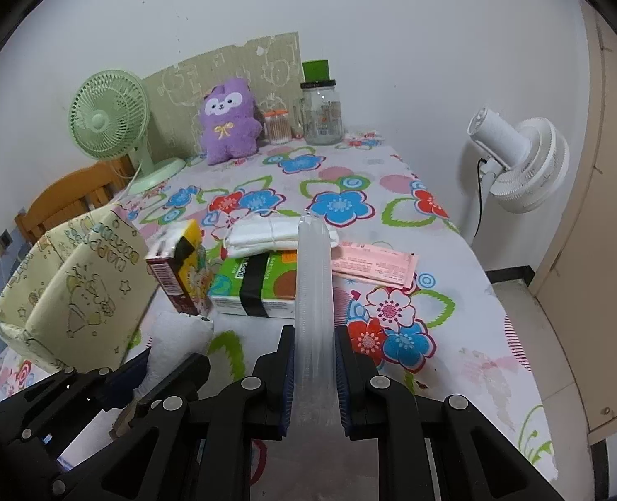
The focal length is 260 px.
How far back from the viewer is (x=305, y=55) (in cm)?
48.4

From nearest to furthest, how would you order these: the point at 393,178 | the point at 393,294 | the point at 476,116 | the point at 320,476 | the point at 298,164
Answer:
1. the point at 320,476
2. the point at 393,294
3. the point at 393,178
4. the point at 298,164
5. the point at 476,116

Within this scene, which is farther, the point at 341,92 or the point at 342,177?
the point at 341,92

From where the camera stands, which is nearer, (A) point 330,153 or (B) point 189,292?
(B) point 189,292

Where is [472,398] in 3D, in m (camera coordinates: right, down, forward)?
(0.102, 0.090, 0.114)

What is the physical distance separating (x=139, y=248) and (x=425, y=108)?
695 mm

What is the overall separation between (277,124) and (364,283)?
1.521ft

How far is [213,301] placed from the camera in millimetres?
187

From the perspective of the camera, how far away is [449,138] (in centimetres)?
59.8

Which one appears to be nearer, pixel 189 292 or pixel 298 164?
pixel 189 292

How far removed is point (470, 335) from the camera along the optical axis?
149mm

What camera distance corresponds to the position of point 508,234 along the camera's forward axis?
31.78 inches

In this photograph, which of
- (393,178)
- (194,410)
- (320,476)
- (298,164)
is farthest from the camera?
(298,164)

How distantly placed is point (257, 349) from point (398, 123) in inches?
25.44

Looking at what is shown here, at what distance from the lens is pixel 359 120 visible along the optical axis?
23.21 inches

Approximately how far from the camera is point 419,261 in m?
0.21

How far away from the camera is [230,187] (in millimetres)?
395

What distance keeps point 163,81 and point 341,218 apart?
63.7 cm

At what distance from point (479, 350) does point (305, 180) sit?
313 millimetres

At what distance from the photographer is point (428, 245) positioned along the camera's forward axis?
0.744ft

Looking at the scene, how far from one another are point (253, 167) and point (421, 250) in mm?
349

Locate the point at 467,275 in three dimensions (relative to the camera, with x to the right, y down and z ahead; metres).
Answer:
(0.138, 0.020, 0.192)

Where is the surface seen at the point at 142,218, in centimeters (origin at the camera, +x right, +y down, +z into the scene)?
(-29.3, -6.2, 38.0)
